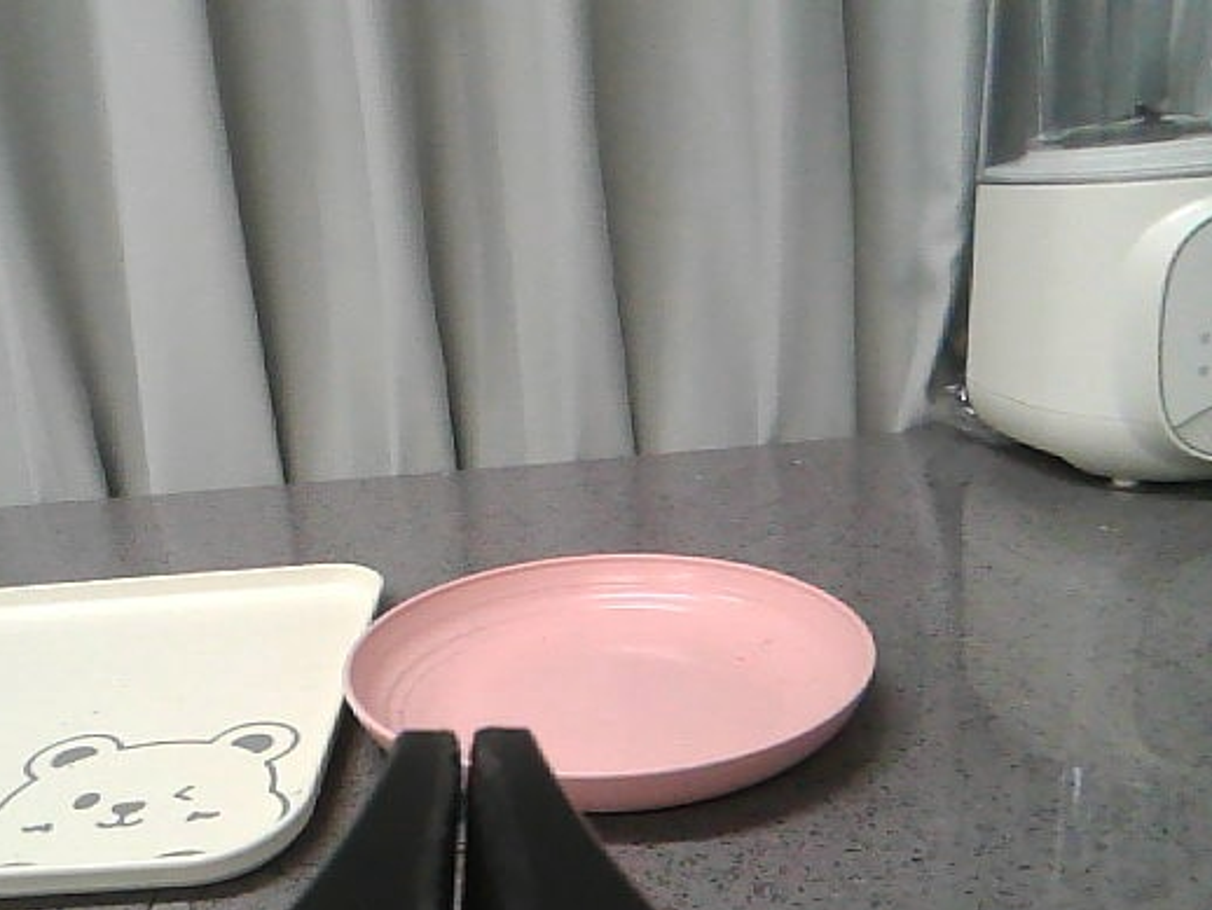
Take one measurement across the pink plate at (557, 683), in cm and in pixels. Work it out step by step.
Physical size ≈ 18.7 cm
Edge pixels: (347, 683), (866, 683)
Size in the image = 866 − 347 = 519 px
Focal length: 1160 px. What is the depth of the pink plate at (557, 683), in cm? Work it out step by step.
Depth = focal length × physical size ÷ size in the image = 1160 × 18.7 ÷ 519 = 41.8 cm
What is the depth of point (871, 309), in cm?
80.7
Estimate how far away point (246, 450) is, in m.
0.842
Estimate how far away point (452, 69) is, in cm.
78.2
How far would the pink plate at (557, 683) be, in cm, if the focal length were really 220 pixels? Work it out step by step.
Depth = focal length × physical size ÷ size in the image = 220 × 18.7 ÷ 519 = 7.9 cm
